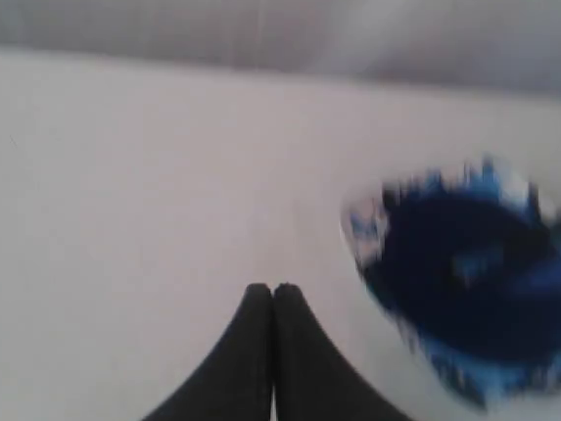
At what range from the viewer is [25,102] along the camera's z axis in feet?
1.551

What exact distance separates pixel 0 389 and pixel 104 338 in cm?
6.8

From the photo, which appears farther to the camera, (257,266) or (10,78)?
(10,78)

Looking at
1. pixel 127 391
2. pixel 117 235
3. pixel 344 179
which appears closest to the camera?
pixel 127 391

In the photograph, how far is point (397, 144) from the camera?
0.527 meters

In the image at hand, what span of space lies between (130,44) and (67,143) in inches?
7.36

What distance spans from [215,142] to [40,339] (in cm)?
23.8

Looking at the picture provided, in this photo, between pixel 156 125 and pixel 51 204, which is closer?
pixel 51 204

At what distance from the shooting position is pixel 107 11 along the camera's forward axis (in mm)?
534

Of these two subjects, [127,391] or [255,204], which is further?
[255,204]

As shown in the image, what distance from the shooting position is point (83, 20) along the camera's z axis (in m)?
0.541

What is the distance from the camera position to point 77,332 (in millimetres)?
343

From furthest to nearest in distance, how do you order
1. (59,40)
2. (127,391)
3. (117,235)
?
(59,40) → (117,235) → (127,391)

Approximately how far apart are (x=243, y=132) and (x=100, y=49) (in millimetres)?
227

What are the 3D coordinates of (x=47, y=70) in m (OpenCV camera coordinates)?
(-0.248, -0.149, 0.506)

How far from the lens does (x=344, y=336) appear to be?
0.375 meters

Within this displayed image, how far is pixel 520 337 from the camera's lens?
38.8 centimetres

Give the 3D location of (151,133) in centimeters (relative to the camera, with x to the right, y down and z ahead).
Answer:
(-12.9, -7.7, 47.6)

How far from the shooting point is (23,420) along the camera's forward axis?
303 millimetres

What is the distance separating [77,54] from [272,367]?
586 millimetres

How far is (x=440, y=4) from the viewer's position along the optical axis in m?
0.569

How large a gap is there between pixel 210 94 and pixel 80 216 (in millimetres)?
201

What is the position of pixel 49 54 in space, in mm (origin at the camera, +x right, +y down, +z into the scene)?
(-255, -172, 523)
